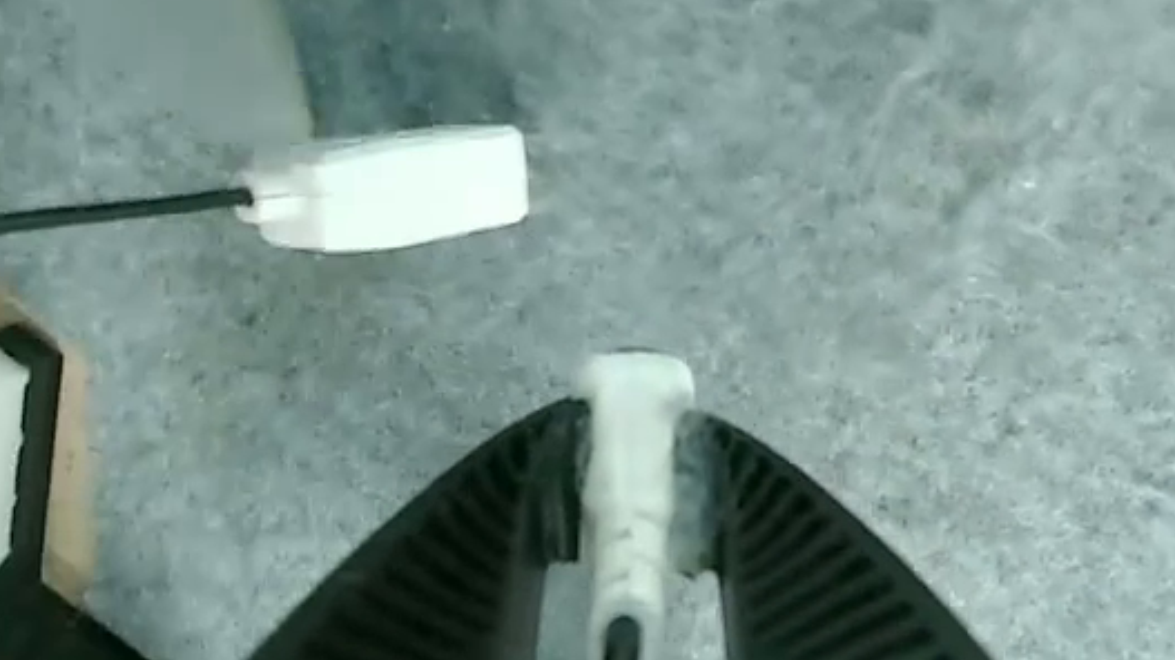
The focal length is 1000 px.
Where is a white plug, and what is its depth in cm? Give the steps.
Location: (386, 192)
Edge pixels: (376, 137), (388, 248)
Span in pixels = sqrt((388 - 376)^2 + (248 - 137)^2) = 112 px
Physical span: about 2.2 cm
Distance = focal length * physical span / span in pixels = 1000 * 2.2 / 112 = 19.6 cm
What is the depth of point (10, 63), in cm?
22.1
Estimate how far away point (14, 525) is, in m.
0.232
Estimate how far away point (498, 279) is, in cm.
23.3
